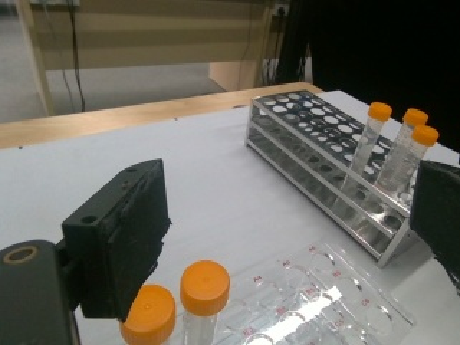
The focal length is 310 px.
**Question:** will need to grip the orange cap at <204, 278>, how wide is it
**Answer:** 0.8 inches

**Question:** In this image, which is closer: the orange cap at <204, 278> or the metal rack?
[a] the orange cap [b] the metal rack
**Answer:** a

